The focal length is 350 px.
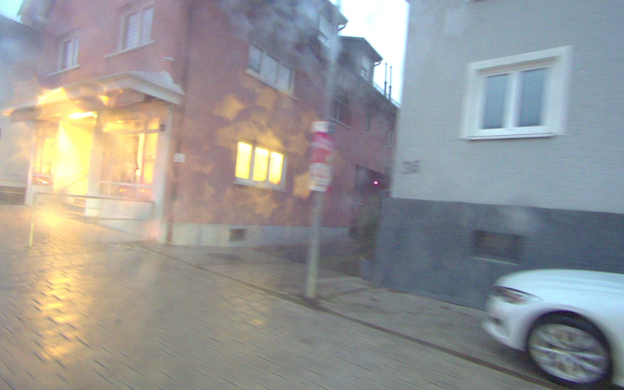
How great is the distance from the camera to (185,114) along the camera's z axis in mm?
8657

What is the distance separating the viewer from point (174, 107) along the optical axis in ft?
27.5

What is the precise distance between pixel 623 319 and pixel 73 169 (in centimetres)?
1372

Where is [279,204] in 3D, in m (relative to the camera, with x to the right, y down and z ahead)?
(-1.13, 0.31, 11.94)

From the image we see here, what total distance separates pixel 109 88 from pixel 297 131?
6194 mm

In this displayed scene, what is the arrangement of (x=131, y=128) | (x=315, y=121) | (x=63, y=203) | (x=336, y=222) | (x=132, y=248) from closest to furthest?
(x=315, y=121), (x=132, y=248), (x=131, y=128), (x=63, y=203), (x=336, y=222)

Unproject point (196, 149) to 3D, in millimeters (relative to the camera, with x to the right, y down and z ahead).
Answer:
(-2996, -1114, 8984)

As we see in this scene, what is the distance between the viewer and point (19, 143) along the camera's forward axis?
1614cm

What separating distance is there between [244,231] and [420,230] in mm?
6099

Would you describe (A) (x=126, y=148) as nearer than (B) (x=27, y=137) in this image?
Yes

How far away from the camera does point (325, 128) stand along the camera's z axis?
17.3ft

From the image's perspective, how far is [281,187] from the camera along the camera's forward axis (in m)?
12.2

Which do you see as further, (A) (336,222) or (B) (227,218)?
(A) (336,222)

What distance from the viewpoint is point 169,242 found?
331 inches

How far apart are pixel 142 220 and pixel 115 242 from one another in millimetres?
921

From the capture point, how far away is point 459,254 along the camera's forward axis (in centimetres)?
587

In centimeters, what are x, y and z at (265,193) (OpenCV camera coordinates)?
(-154, -3, 1132)

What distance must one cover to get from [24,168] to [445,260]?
62.9 ft

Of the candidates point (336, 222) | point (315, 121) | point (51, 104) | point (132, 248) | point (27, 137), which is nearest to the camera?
point (315, 121)

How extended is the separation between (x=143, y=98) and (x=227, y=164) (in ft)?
9.09

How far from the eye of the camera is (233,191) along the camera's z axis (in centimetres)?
1016

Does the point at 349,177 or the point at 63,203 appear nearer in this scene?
the point at 63,203

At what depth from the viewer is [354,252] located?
13223 mm
